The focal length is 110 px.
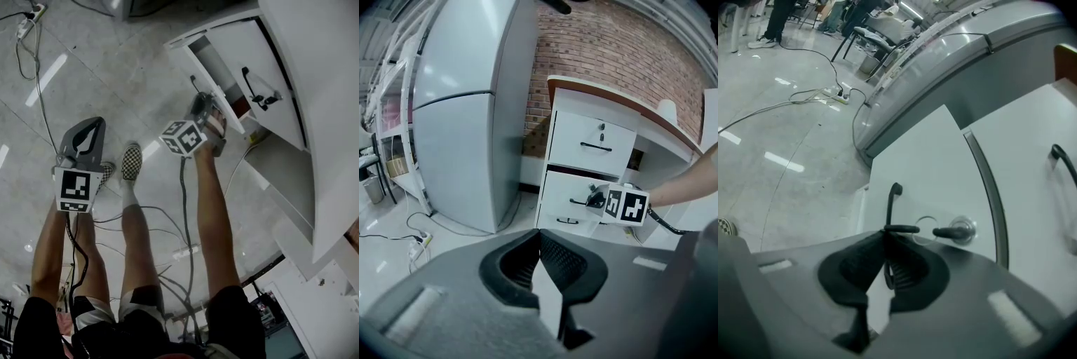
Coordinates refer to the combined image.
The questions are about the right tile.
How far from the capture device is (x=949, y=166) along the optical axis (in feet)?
0.376

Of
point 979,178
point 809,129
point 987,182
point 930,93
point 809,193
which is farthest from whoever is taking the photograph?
point 809,129

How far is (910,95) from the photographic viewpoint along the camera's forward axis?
0.921 feet

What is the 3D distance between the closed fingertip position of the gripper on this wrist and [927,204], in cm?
5.6

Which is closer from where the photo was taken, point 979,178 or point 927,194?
point 979,178

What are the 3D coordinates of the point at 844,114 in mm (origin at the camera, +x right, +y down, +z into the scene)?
(-332, -419, 569)

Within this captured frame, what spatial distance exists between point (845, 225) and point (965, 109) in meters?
0.644

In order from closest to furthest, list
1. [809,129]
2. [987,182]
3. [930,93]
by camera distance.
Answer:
[987,182], [930,93], [809,129]

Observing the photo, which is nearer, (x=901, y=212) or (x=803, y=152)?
(x=901, y=212)

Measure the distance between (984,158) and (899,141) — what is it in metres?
0.132

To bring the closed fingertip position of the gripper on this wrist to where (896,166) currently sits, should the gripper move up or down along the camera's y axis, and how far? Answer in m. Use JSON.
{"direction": "up", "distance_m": 0.073}

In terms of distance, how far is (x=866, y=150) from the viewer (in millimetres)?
523

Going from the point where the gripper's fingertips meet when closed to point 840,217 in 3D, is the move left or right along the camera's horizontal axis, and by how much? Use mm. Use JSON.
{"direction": "left", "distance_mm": 215}

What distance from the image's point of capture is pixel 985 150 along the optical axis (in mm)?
121

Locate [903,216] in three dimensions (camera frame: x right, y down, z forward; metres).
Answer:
(0.008, 0.045, 0.127)

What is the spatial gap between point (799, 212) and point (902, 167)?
0.400m

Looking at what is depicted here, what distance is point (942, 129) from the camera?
0.131m

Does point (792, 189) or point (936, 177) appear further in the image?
point (792, 189)

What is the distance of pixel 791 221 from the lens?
0.251m

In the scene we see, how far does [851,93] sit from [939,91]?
78.3 centimetres

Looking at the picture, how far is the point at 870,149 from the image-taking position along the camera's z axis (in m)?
0.515

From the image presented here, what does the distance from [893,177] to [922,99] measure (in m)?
0.304

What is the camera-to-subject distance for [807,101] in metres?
0.403

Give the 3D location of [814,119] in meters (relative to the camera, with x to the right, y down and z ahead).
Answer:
(-0.424, -0.318, 0.417)

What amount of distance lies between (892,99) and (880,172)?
31.1cm

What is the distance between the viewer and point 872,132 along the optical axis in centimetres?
41.1

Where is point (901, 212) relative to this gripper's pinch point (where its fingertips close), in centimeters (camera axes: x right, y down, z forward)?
(2.2, -1.1, 2.4)
